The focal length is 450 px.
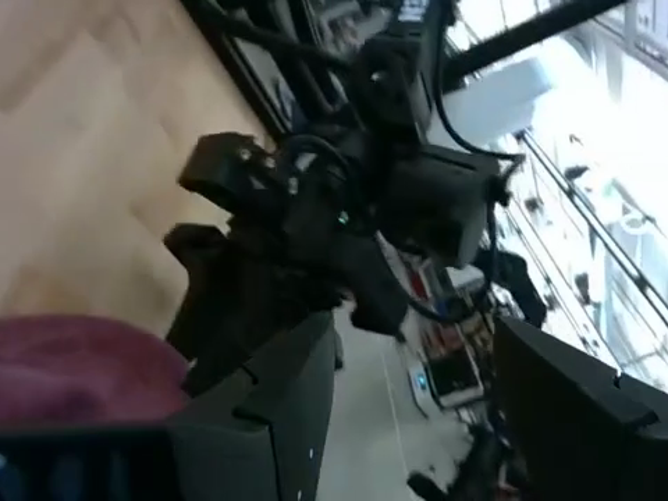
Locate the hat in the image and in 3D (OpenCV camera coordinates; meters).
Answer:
(42, 370), at (-0.147, 0.061, 0.242)

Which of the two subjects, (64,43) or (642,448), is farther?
(64,43)

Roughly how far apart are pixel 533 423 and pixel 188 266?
25.3 centimetres

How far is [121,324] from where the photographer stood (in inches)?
11.18

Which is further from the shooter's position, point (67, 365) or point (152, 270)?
point (152, 270)

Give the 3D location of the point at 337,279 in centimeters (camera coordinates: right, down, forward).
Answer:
(0.3, 1.6, 24.9)

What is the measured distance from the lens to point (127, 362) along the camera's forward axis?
272mm

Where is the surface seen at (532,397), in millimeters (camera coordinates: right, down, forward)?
(38, 28, 83)

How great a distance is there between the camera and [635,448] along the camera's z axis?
0.06 meters

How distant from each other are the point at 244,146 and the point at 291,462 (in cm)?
21.6

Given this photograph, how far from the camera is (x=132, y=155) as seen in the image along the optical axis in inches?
15.69

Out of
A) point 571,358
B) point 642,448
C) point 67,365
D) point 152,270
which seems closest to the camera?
point 642,448

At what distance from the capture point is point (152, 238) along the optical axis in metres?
0.38

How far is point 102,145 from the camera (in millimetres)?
363

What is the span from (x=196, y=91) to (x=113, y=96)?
0.19 m

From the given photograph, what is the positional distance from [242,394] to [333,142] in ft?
0.84

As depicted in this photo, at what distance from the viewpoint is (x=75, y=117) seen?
1.144 ft

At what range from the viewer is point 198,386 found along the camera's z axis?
25.9 centimetres
